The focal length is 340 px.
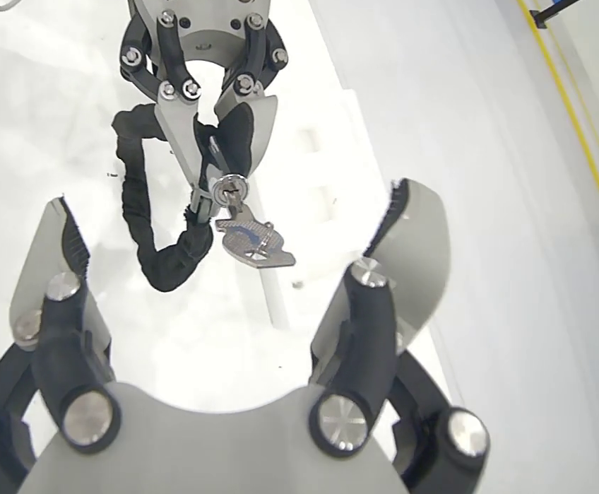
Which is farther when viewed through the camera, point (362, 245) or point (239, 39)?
point (362, 245)

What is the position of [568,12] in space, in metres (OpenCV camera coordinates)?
(1.908, -1.611, 2.331)

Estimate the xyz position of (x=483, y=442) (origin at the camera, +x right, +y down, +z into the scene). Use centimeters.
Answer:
(3.9, 4.1, 8.5)

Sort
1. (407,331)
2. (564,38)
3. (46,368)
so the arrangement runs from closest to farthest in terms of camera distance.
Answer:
1. (46,368)
2. (407,331)
3. (564,38)

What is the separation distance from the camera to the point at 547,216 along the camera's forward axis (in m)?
2.025

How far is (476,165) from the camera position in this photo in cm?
176.0

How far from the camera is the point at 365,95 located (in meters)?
1.424

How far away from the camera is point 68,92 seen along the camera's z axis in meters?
0.333

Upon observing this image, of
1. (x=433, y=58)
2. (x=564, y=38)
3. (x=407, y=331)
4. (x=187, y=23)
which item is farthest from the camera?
(x=564, y=38)

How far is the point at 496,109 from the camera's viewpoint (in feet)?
6.252

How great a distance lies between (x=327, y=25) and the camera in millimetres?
1332

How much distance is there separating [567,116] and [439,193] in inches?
58.40

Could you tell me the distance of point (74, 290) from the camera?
0.256ft

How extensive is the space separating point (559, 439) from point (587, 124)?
6.497ft

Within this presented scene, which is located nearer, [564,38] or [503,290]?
[503,290]

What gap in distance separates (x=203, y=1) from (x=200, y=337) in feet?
1.187

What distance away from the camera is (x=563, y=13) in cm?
234.1

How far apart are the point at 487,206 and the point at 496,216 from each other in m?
0.076

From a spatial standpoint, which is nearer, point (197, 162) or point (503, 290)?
point (197, 162)

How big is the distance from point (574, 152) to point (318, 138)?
8.317 feet

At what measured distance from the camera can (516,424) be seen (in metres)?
1.707

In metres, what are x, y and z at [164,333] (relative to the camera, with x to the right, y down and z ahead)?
(-0.158, 0.102, 0.390)

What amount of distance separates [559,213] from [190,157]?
2454mm
